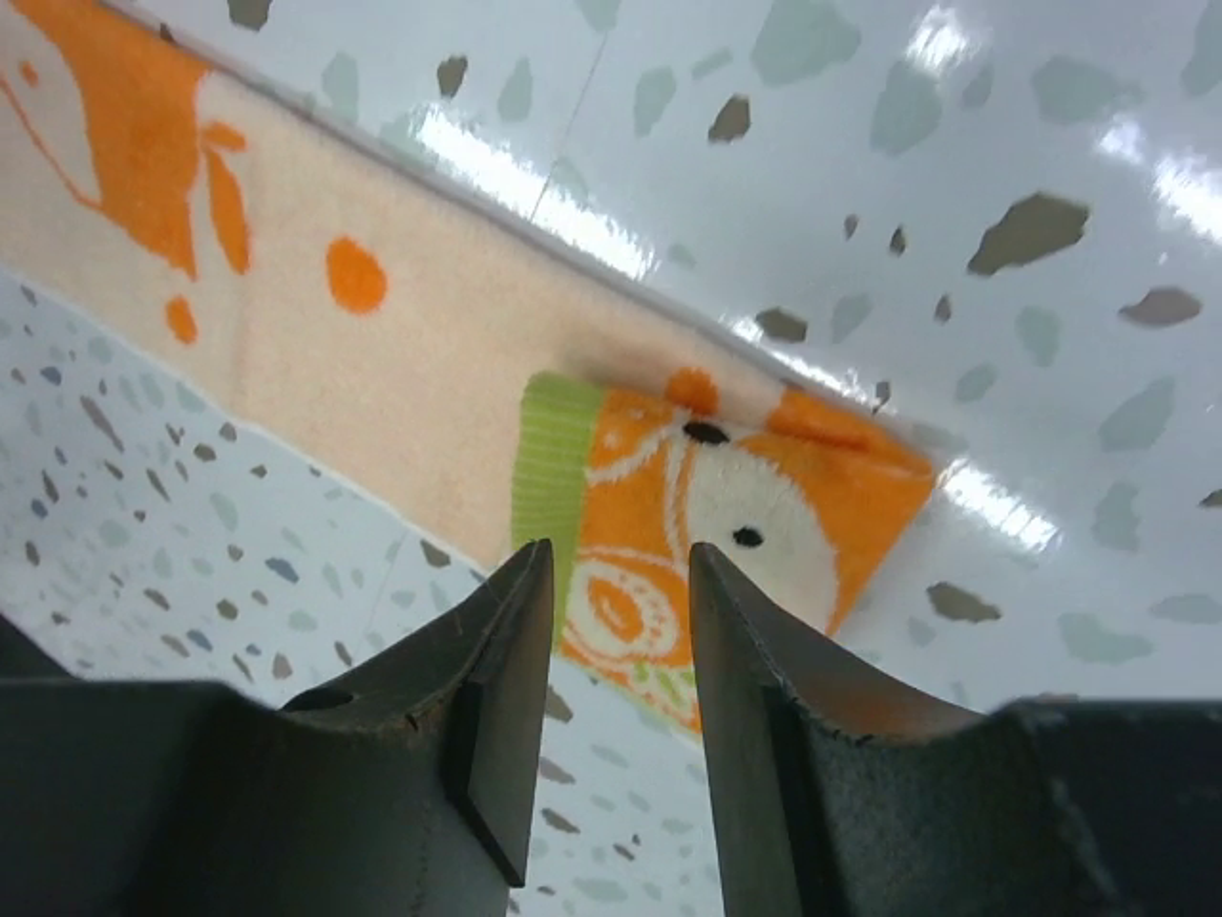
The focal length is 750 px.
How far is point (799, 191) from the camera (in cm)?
18.3
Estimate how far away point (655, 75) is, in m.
0.18
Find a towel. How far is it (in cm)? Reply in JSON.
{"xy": [625, 476], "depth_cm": 20.0}
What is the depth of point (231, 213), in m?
0.26
